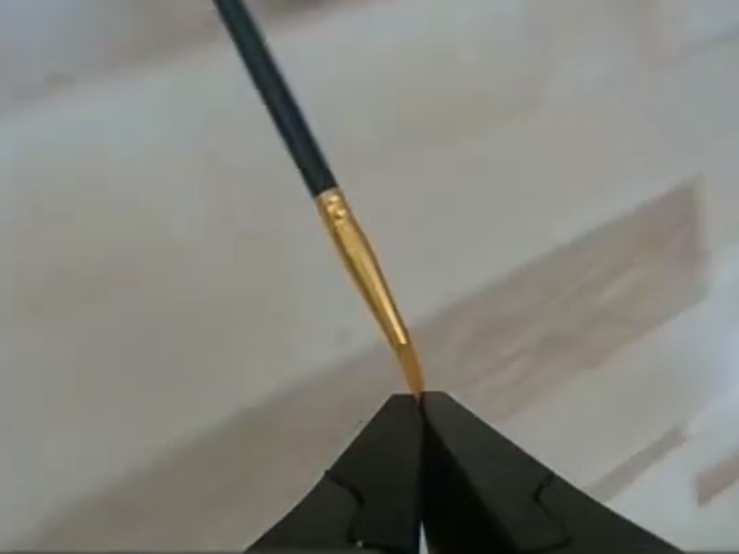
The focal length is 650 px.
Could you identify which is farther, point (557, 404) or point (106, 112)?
point (557, 404)

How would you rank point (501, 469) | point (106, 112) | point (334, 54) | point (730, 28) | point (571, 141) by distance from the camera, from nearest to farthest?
1. point (501, 469)
2. point (106, 112)
3. point (334, 54)
4. point (571, 141)
5. point (730, 28)

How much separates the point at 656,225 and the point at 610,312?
3.5 centimetres

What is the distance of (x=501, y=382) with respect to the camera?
0.207m

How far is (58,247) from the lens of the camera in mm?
147

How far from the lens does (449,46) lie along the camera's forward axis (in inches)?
7.15

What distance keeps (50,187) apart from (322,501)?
11.1cm

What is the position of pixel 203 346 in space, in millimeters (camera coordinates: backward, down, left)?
(-164, 18, 43)

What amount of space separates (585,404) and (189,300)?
142 millimetres

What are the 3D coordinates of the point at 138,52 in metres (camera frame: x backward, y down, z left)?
(-0.148, -0.051, 0.053)

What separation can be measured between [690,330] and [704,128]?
0.074 meters

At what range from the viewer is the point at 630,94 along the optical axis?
0.212 meters

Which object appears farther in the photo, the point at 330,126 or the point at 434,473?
the point at 330,126

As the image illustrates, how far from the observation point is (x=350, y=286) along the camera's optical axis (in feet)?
0.588

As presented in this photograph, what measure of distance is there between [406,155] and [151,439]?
102 millimetres

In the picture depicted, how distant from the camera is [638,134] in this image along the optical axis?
216 mm

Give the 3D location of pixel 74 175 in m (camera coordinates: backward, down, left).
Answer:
(-0.146, -0.023, 0.067)

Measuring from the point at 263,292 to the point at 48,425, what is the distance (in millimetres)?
61

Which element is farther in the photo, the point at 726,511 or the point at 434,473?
the point at 726,511

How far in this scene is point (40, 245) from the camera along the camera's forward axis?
14.5 cm

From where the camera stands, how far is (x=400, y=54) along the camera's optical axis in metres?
0.176

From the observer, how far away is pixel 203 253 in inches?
6.33

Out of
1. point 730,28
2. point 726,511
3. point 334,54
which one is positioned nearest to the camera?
point 334,54
